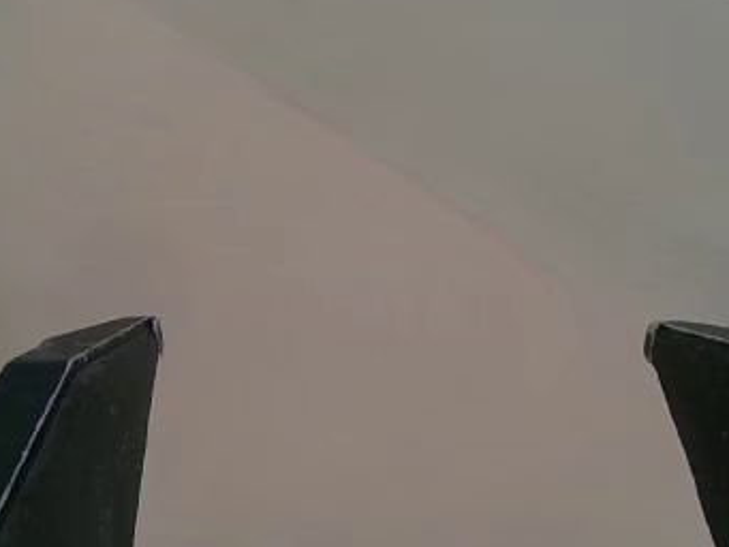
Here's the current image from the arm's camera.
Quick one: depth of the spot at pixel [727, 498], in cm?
about 8.6 centimetres
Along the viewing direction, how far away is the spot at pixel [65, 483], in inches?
about 2.7 inches
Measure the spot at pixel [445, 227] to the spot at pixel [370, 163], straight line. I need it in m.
about 0.040 metres
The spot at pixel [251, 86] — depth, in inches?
about 13.3 inches
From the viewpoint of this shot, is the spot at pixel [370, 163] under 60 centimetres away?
yes
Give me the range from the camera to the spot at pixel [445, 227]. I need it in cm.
about 33.3 centimetres
